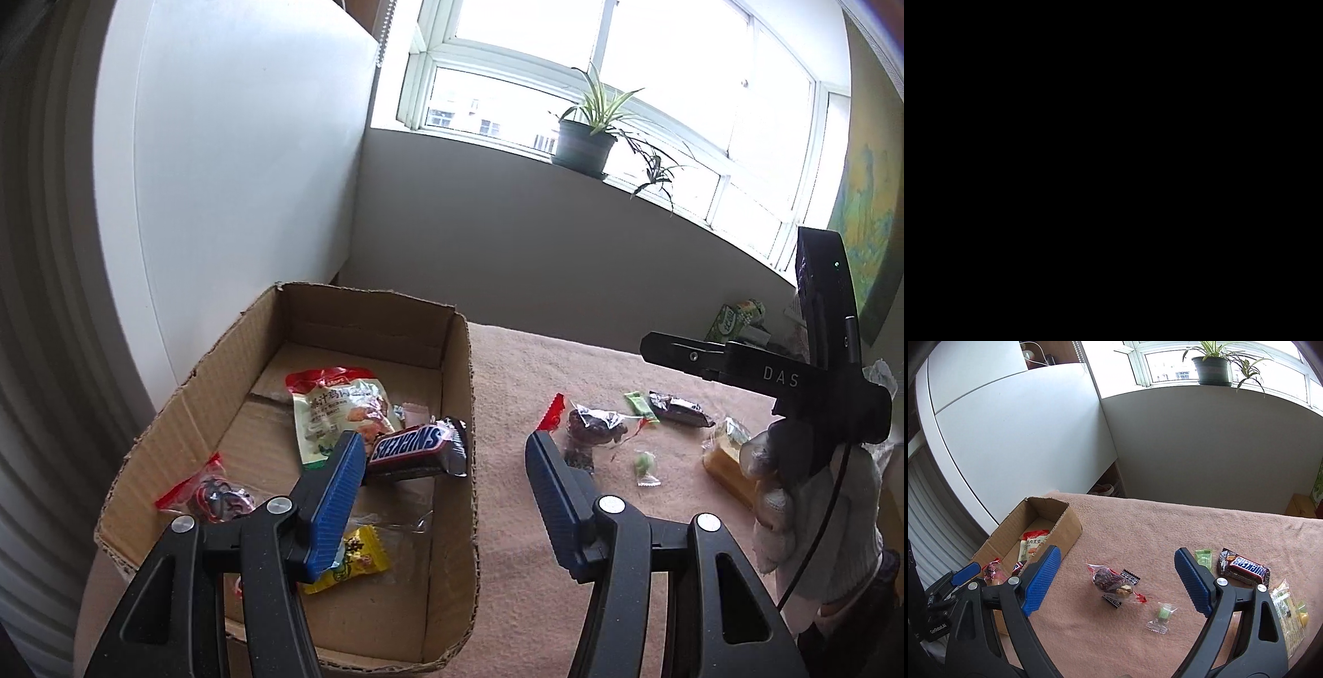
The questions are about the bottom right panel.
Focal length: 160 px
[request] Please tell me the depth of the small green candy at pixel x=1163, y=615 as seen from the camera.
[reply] 151 millimeters
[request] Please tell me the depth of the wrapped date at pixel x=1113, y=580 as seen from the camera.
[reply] 162 millimeters
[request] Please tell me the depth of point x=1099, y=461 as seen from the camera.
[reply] 687 millimeters
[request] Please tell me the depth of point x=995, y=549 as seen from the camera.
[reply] 273 millimeters
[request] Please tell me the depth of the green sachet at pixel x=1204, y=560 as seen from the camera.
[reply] 182 millimeters
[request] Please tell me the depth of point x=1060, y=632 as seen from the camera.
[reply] 154 millimeters
